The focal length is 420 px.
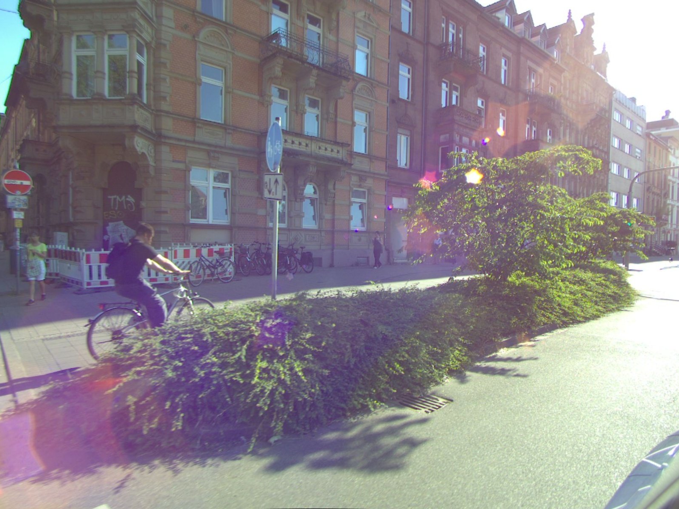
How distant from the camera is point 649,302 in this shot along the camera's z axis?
11.5 m

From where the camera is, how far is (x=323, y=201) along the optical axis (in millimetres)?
19318

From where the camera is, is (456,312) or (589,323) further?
(589,323)

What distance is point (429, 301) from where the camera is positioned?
20.1ft

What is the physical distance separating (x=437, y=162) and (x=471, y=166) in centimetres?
1725

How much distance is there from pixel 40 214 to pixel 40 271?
655 inches

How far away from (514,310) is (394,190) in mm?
15564

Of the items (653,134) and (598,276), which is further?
(653,134)

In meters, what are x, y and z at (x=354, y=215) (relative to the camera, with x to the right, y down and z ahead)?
(0.71, -1.90, 21.10)

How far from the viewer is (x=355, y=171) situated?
20.4m

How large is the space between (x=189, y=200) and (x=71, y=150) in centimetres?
395

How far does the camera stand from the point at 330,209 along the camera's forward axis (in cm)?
1961

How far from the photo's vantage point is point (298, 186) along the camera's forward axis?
1793 cm

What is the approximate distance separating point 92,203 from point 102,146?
6.28 feet

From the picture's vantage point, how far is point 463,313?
21.0 feet

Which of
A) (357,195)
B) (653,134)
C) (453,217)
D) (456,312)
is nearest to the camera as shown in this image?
(456,312)

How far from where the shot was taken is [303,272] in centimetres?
1562

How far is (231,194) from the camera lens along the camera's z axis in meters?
16.1

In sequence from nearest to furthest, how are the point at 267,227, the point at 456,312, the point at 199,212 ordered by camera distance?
the point at 456,312, the point at 199,212, the point at 267,227

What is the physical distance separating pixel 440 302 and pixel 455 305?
15.2 inches

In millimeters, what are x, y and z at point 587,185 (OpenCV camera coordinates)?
(23321, -6219, 40915)

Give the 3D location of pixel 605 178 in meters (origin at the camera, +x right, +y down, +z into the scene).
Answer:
(27.81, -7.65, 45.61)

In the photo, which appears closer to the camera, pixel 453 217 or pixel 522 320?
pixel 522 320
